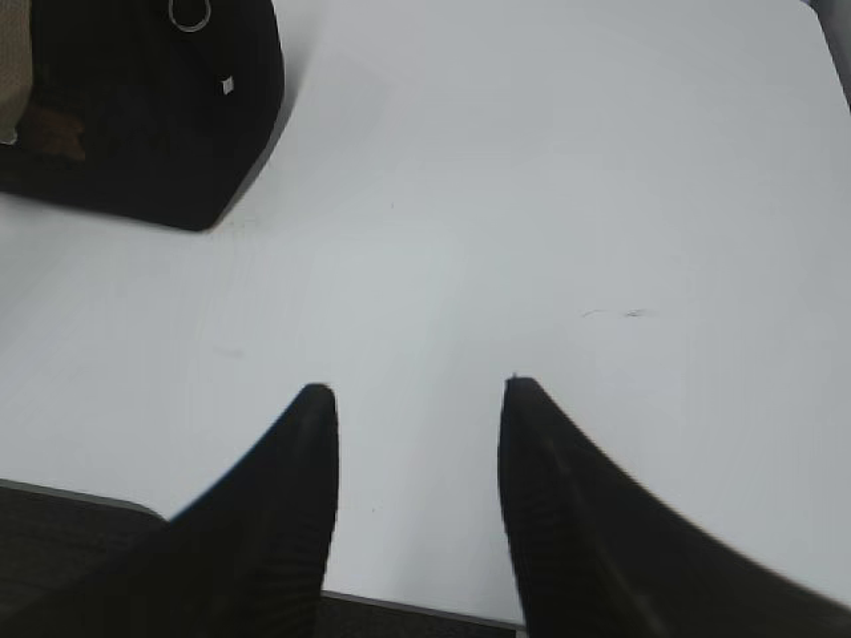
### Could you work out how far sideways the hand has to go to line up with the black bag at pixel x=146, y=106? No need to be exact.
15 cm to the left.

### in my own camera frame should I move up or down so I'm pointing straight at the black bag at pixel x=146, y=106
Up.

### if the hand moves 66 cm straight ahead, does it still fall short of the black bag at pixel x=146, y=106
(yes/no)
No.

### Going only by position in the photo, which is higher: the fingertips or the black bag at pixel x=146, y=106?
The black bag at pixel x=146, y=106.

